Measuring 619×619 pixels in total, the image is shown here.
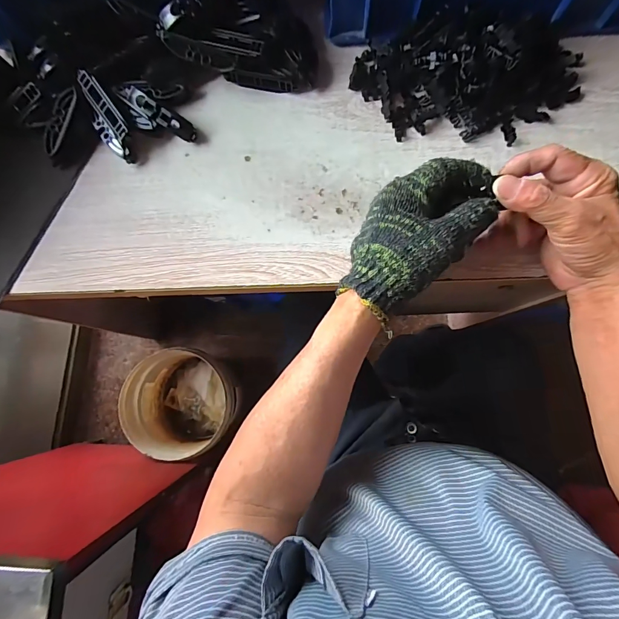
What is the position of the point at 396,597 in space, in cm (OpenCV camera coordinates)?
(5.7, 18.8, 22.8)

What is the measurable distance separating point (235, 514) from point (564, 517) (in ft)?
0.88

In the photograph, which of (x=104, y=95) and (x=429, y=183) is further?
(x=104, y=95)

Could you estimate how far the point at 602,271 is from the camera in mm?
276

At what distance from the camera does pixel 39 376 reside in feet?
4.00

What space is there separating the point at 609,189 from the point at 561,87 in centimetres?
17.1

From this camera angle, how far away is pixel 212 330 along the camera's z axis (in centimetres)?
107.2

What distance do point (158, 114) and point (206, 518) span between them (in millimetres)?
391

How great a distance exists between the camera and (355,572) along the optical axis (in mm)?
259

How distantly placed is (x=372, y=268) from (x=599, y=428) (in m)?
0.24

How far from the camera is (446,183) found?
0.29m

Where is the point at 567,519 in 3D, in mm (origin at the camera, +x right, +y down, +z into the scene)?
(209, 170, 285)

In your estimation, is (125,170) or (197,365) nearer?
(125,170)

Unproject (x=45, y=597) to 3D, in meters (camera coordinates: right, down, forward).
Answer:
(-0.271, 0.296, 0.360)

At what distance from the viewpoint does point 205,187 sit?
1.241 ft

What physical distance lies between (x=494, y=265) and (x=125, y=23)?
1.444 feet

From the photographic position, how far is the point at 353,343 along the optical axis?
0.965 ft

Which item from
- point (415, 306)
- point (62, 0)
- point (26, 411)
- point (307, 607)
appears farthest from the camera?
point (26, 411)

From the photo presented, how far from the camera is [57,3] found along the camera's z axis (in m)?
0.35

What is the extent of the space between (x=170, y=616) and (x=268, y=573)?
0.219 feet

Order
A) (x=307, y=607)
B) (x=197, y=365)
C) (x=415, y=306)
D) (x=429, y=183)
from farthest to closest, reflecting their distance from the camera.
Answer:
(x=197, y=365)
(x=415, y=306)
(x=429, y=183)
(x=307, y=607)

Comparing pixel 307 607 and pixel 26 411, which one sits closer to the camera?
pixel 307 607

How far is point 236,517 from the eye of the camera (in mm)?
292
